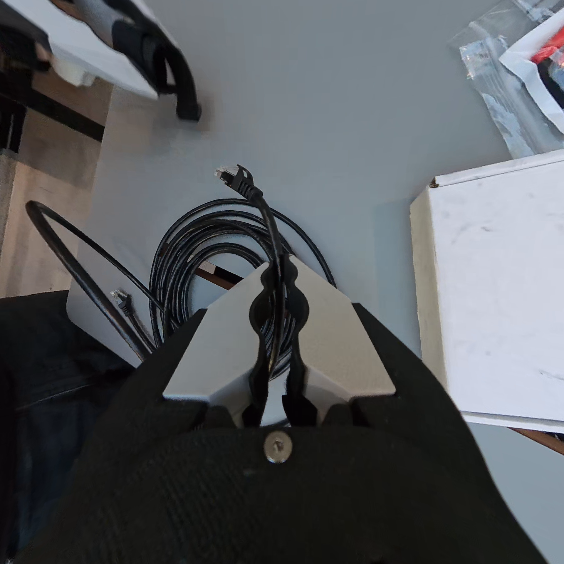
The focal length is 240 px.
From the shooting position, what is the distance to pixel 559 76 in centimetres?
16.1

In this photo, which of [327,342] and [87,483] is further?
[327,342]

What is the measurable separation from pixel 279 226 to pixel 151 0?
33.5cm

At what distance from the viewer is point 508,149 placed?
0.178 metres

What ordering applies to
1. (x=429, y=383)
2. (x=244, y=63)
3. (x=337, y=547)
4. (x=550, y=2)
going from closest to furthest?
(x=337, y=547)
(x=429, y=383)
(x=550, y=2)
(x=244, y=63)

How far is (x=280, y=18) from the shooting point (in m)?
0.237

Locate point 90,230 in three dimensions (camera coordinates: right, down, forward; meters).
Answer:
(-0.284, -0.076, 0.350)

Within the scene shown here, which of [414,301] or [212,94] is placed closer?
[414,301]

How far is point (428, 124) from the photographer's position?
19.6 cm

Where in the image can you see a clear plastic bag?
(516,82)

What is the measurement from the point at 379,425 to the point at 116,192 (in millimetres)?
404

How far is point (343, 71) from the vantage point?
21.8 centimetres

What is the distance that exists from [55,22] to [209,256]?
0.192 metres

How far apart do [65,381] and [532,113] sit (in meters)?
0.553

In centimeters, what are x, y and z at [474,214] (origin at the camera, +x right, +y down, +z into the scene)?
(11.8, -4.1, 14.5)

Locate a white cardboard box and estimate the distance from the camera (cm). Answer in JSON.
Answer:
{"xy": [494, 293], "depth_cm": 14.3}

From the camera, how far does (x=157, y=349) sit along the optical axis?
7.8 cm

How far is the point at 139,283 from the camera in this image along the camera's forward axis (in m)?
0.279

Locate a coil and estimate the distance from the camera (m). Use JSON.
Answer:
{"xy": [183, 274], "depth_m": 0.280}

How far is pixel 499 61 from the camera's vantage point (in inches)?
6.96
